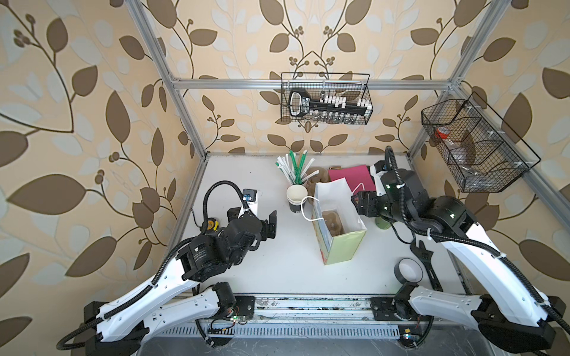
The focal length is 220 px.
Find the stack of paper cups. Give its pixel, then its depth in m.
(296, 193), 0.917 m
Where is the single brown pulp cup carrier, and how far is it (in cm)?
(331, 218), 95.5 cm
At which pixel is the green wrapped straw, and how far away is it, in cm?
(298, 167), 97.5 cm
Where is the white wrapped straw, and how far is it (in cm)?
(283, 163), 94.3 cm
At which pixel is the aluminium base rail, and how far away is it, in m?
(272, 309), 0.766 m
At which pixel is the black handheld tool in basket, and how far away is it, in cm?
(300, 103), 85.3 cm
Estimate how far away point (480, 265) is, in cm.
39.5
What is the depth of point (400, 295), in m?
0.67
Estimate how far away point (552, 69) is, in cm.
58.1
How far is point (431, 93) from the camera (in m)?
0.98
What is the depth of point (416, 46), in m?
0.82
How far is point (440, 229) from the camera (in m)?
0.40
